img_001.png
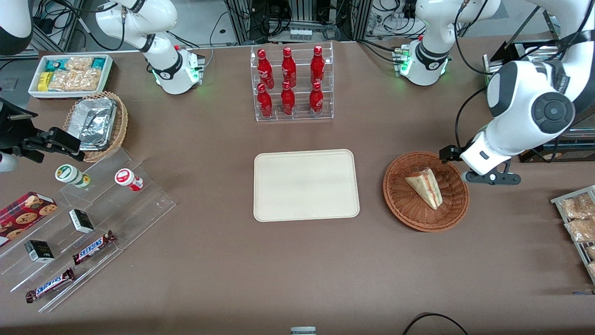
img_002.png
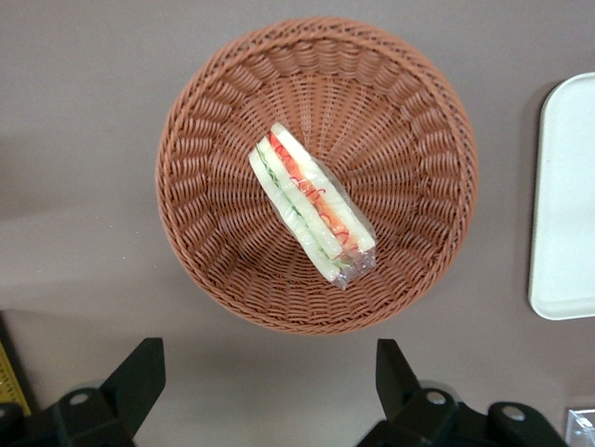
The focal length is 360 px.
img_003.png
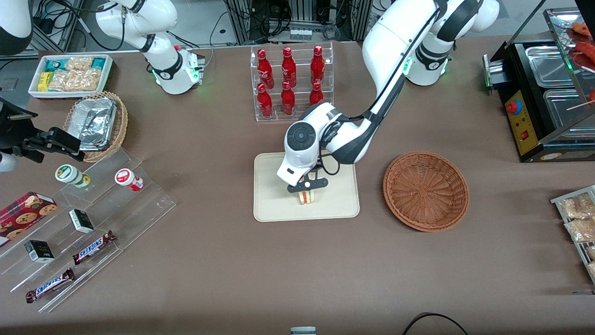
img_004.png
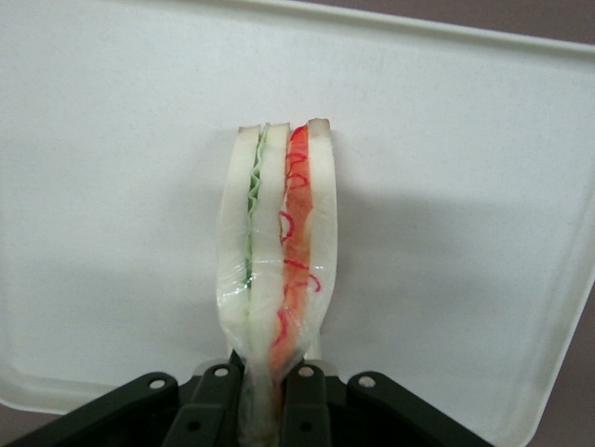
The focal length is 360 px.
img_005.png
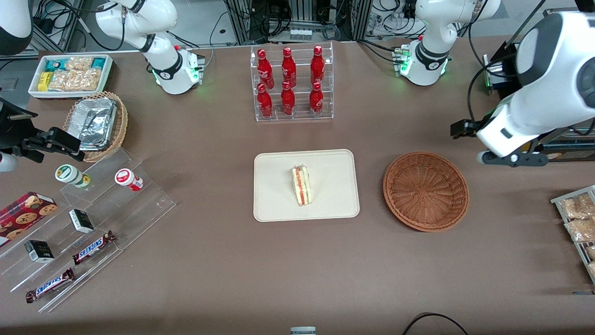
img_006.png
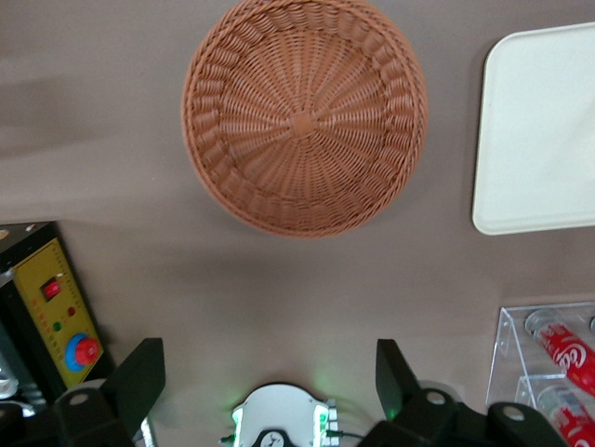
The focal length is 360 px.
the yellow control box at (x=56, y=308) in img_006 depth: 53.1 centimetres.
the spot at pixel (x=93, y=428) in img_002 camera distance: 8.6 centimetres.
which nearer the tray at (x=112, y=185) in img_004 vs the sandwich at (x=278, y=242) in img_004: The sandwich.
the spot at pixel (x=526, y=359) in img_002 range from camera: 44.5 centimetres.
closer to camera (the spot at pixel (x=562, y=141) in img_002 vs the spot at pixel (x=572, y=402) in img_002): The spot at pixel (x=562, y=141) in img_002.
